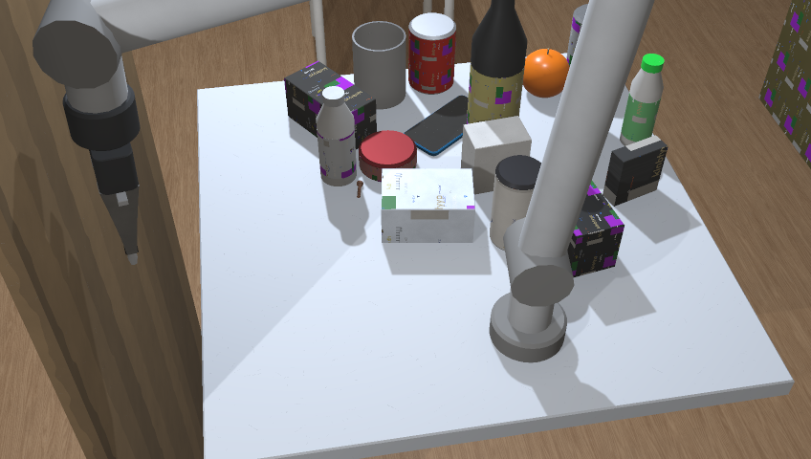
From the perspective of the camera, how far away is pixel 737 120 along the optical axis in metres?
2.78

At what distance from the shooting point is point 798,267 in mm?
2358

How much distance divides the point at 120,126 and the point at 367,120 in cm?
55.3

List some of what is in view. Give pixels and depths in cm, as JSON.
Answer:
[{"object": "can", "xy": [386, 153], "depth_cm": 132.1}, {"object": "mug", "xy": [380, 64], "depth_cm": 139.0}]

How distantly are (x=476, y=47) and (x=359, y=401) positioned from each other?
504 millimetres

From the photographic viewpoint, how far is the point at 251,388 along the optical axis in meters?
1.07

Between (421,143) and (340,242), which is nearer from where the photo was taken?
(340,242)

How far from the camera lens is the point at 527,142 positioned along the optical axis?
4.155ft

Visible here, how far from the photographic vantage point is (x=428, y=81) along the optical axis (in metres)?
1.46

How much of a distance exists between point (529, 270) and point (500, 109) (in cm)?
37.1

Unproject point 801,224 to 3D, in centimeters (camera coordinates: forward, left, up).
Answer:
(246.9, -106.7, 1.4)

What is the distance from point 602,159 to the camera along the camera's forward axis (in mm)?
1367

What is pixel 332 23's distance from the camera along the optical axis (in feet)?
10.36

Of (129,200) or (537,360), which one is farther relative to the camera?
(537,360)

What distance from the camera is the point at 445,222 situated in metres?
1.22

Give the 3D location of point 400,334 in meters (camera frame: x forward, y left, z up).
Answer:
(1.133, 0.006, -0.129)

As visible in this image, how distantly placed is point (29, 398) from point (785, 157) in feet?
6.97

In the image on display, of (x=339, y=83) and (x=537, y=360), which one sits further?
(x=339, y=83)
